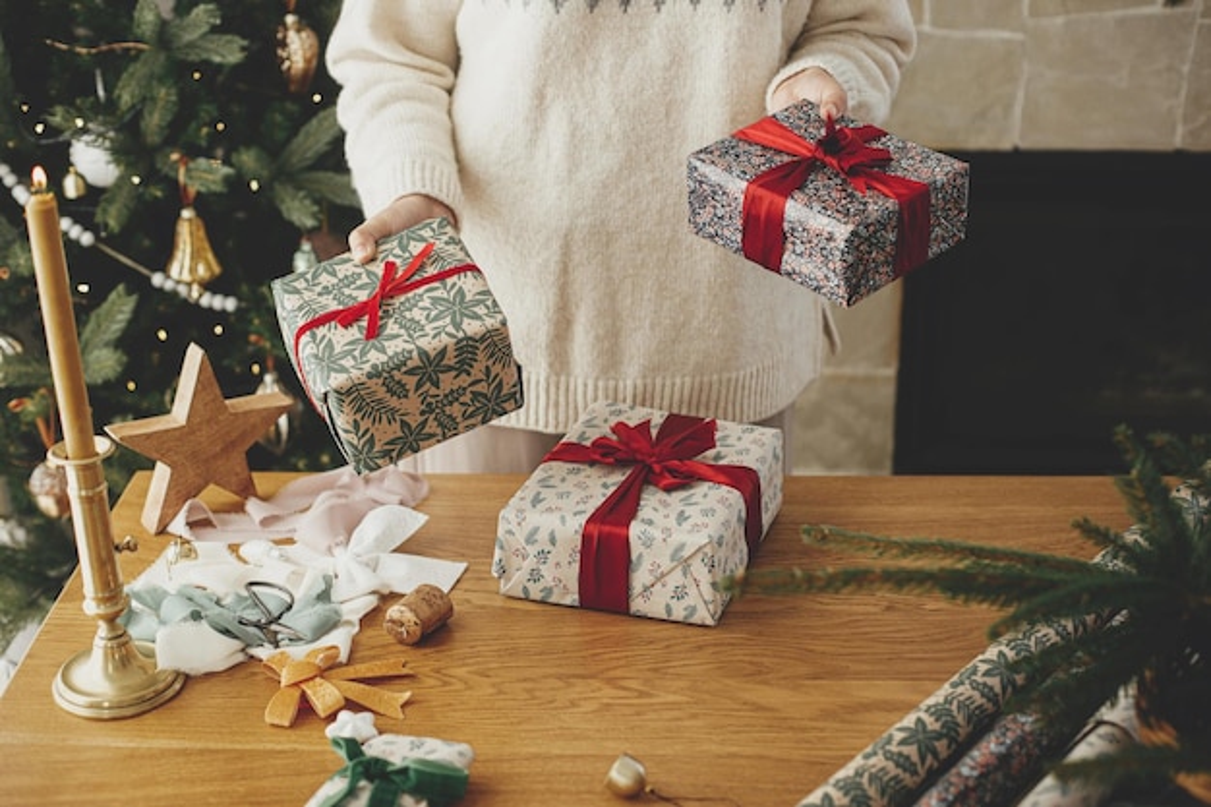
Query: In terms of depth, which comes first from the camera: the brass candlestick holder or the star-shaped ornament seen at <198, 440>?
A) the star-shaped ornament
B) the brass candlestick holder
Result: B
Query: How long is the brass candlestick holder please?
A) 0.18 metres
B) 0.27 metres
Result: A
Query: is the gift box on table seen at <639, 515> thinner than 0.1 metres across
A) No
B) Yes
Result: A
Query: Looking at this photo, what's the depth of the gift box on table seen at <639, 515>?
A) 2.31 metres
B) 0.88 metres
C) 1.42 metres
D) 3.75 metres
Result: C
